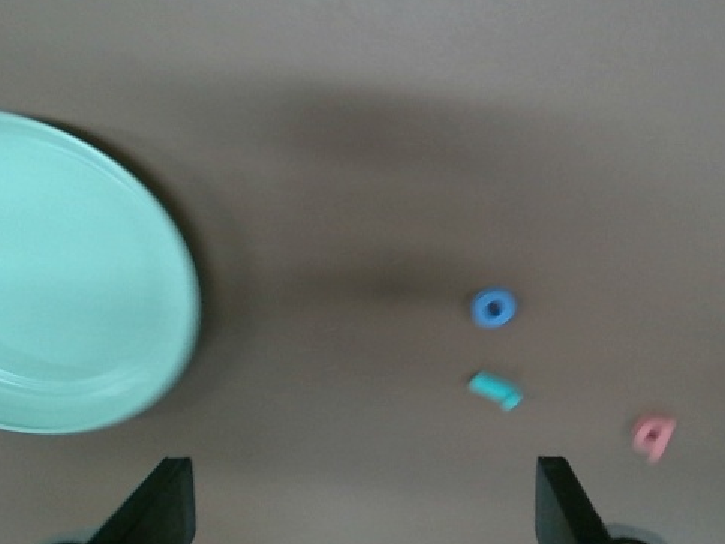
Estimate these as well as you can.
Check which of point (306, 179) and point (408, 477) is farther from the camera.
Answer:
point (408, 477)
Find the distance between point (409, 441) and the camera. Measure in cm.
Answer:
~40.9 cm
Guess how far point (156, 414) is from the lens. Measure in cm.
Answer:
~40.3 cm
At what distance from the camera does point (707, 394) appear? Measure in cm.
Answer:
~39.1 cm
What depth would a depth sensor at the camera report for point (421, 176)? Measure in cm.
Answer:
~33.5 cm
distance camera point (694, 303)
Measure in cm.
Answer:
~36.3 cm
